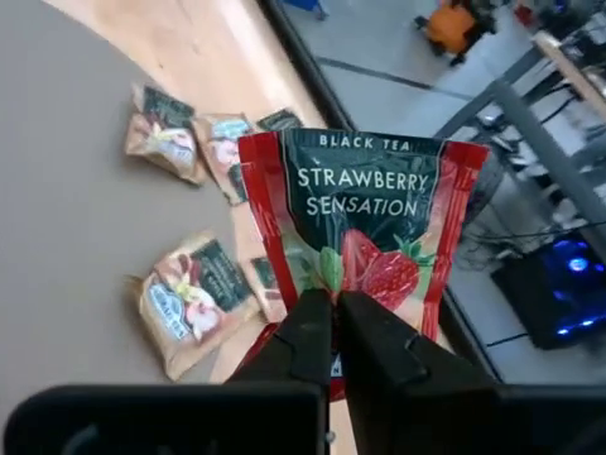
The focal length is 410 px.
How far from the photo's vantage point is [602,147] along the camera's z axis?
2321 mm

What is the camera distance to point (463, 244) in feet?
7.29

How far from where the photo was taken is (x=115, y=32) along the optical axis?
1.088 ft

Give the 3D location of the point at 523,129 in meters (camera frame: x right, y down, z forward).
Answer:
(1.213, -0.538, 2.267)

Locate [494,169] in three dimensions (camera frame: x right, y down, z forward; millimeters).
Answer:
(814, -244, 1752)

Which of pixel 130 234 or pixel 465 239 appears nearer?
pixel 130 234

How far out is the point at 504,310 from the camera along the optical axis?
2095mm

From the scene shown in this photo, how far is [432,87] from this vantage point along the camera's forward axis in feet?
10.14

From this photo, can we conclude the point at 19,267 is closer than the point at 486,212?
Yes

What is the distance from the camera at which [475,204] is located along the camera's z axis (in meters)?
1.75

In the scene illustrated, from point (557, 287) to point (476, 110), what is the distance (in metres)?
1.10

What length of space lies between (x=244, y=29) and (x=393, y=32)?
126.43 inches

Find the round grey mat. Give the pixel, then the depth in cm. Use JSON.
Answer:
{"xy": [1, 190], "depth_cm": 21.5}

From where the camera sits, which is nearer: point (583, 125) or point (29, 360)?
point (29, 360)

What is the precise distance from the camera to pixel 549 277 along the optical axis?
202.9cm

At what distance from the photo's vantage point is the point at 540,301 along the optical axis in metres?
2.07

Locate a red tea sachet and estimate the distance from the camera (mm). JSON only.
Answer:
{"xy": [362, 215], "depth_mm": 113}

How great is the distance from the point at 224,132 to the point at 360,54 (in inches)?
102.28

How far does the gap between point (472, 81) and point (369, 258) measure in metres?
4.17
